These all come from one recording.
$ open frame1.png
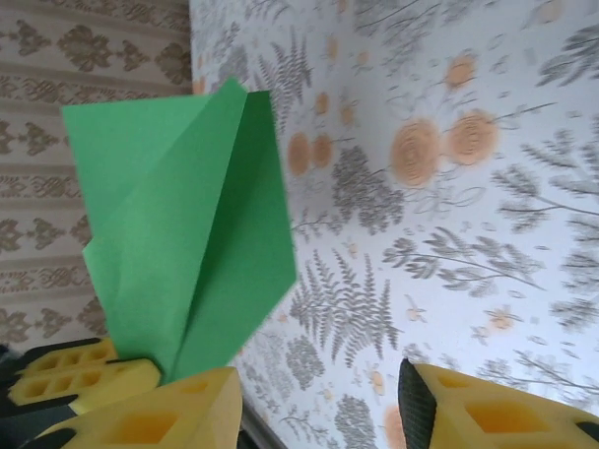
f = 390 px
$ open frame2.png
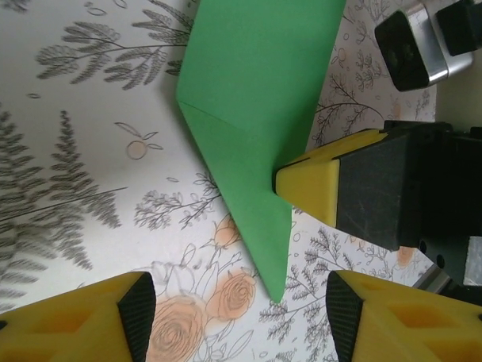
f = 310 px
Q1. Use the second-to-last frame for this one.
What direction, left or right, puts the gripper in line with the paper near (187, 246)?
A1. left

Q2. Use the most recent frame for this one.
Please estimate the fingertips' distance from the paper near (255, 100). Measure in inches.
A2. 4.0

